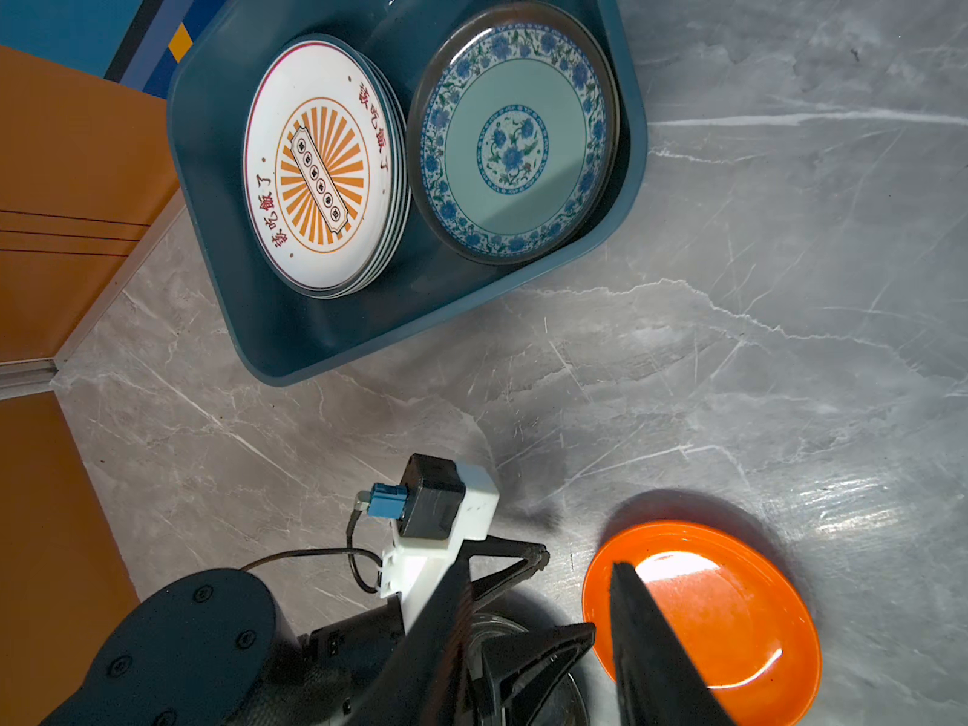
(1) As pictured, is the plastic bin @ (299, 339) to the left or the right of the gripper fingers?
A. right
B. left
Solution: B
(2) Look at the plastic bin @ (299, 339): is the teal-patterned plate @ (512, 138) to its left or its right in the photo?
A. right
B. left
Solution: A
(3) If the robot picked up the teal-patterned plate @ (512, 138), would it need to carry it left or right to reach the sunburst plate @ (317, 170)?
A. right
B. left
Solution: B
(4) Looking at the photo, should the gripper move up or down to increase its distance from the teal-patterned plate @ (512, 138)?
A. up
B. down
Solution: B
